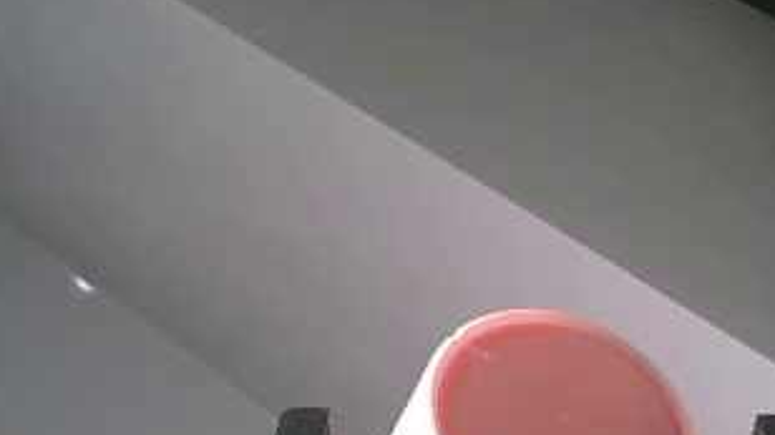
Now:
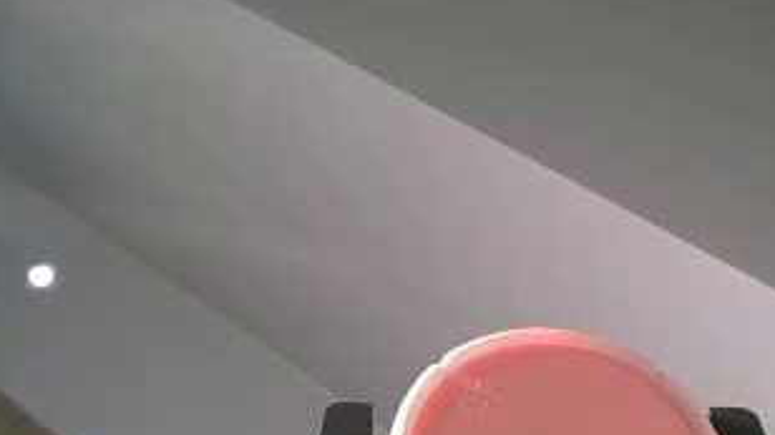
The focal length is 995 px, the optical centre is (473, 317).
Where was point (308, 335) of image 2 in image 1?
[215, 330]
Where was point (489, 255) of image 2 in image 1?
[409, 259]
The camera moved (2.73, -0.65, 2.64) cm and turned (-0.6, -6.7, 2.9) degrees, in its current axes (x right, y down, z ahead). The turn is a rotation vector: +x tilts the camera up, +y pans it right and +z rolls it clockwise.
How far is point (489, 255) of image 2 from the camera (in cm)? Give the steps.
Match in image 1: (409, 259)
Lens distortion: small
Corrected for the turn = (409, 259) rotated by (0.6, 6.7, -2.9) degrees = (522, 249)
Parallax in x = 522 − 489 = 33 px
Pixels from centre = 522 − 473 = 49 px
Depth = (focal length × move right − pixels from centre × move ahead) / parallax = (995 × 2.73 − 49 × 2.64) / 33 = (2716.35 − 129.36) / 33 = 2586.99 / 33 = 78.4 cm
